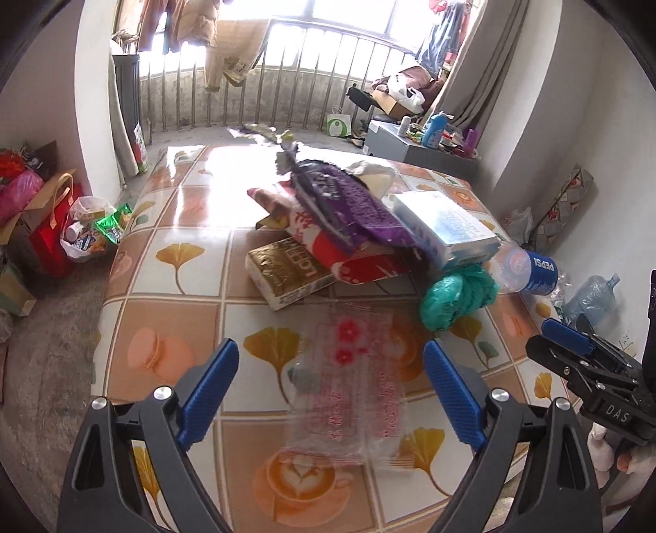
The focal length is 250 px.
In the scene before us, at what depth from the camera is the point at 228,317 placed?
20.2 cm

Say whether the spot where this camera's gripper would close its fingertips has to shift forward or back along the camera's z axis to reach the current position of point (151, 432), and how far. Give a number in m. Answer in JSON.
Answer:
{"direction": "back", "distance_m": 0.082}

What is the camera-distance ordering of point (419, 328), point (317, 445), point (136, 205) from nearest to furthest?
point (317, 445), point (419, 328), point (136, 205)

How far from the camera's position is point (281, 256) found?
0.732ft

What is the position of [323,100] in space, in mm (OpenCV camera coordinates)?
(-40, -1570, 1877)

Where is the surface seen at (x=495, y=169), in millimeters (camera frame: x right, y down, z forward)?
(968, -612, 1128)

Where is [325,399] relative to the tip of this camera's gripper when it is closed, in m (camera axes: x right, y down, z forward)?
(-0.002, 0.057, 0.041)

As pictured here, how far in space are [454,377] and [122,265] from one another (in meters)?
0.30

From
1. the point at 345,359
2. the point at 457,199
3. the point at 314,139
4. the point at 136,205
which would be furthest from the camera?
the point at 314,139

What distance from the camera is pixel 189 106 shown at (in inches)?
62.74

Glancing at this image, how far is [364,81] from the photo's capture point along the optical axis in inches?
69.69

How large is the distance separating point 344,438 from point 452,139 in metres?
1.46

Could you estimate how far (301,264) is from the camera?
222mm

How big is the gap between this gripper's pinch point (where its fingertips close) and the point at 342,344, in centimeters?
7.9

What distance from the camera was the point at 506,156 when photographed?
1.03m

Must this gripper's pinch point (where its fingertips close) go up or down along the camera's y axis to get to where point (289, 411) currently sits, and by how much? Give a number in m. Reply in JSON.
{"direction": "down", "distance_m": 0.062}

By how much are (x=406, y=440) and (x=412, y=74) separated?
73.10 inches

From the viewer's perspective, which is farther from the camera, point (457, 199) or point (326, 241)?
point (457, 199)

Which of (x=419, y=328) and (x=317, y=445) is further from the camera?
(x=419, y=328)

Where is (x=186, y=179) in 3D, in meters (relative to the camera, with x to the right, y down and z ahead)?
(-0.220, -0.150, 0.330)

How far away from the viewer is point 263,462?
131 millimetres

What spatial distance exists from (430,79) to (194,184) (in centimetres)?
168.8

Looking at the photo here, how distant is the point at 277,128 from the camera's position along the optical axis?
6.310 ft

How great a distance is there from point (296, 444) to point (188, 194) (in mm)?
331

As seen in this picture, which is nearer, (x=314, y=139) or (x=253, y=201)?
(x=253, y=201)

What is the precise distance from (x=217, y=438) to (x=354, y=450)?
0.314 ft

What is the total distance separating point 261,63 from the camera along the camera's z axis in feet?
4.88
